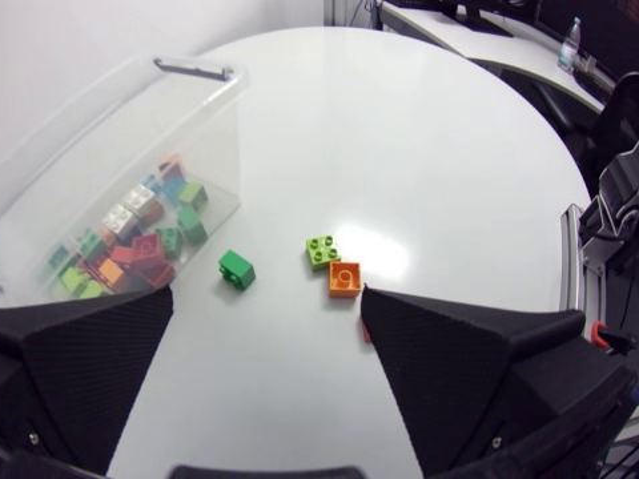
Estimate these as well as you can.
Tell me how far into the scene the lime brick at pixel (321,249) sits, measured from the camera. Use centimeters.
~32.6 cm
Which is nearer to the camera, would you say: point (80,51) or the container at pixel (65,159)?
the container at pixel (65,159)
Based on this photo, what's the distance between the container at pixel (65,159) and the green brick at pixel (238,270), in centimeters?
~23.9 cm
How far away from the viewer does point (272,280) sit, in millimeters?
~323 mm
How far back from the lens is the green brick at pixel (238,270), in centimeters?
~29.2 cm
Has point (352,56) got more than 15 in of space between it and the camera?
yes
